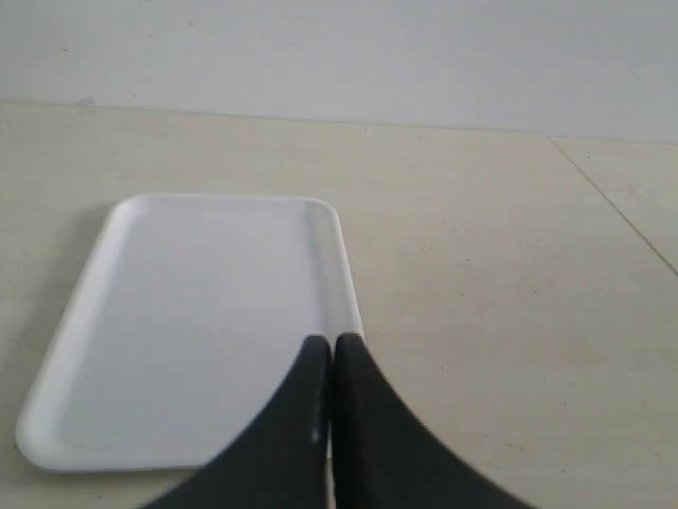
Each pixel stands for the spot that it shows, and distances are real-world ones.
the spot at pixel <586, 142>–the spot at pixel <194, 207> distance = 51.5 cm.
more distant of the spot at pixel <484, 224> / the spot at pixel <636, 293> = The spot at pixel <484, 224>.
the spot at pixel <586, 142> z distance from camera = 69.2 cm.
